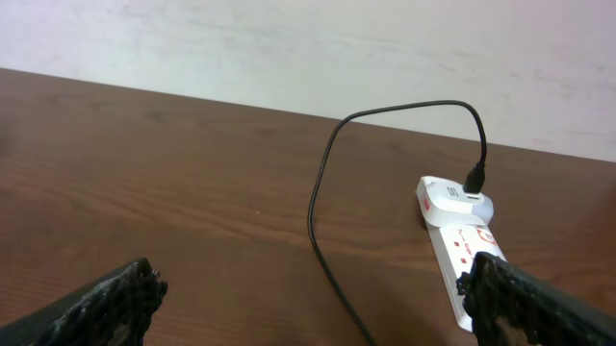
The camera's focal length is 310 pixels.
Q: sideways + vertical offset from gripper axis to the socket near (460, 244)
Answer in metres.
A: Move the gripper 0.156 metres to the right and 0.127 metres down.
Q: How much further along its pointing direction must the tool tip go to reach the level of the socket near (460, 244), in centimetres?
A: 18.5 centimetres from the fingertips.
